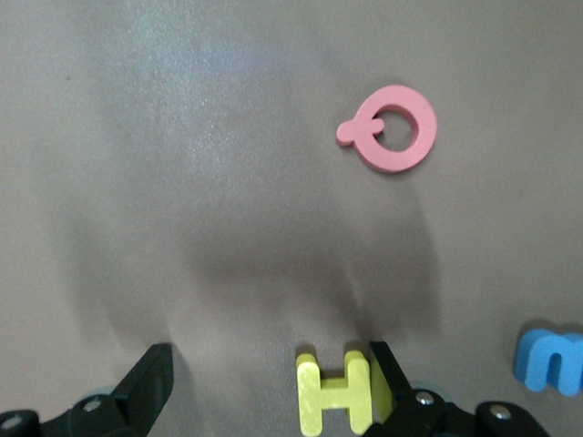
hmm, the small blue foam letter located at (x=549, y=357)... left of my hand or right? Right.
